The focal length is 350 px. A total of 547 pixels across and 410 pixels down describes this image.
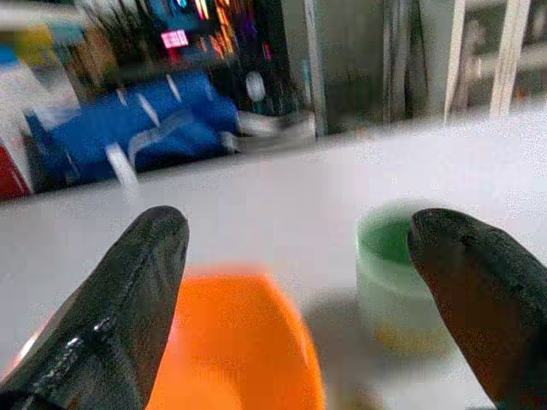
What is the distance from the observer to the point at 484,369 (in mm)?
73

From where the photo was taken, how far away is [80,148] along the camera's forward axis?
0.584 m

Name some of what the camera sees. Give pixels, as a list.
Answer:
- pale green cup (397, 272)

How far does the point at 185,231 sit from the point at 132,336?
0.035 m

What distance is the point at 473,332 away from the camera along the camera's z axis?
0.249ft

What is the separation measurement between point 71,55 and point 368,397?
98.3 centimetres

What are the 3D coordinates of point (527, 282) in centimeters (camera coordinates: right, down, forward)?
(4.7, 1.5, 6.3)

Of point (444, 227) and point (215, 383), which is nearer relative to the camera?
point (444, 227)

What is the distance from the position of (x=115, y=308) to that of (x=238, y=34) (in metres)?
1.132

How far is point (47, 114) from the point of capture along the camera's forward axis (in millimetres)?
612

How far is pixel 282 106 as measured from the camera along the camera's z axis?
816 mm

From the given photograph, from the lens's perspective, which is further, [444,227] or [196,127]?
[196,127]

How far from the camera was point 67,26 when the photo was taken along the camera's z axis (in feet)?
2.473

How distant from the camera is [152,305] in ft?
0.234

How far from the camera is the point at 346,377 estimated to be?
23.9cm

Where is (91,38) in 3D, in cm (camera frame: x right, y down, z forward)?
(-49.0, -44.3, 92.9)

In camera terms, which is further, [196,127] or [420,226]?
[196,127]

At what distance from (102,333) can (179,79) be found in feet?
2.369
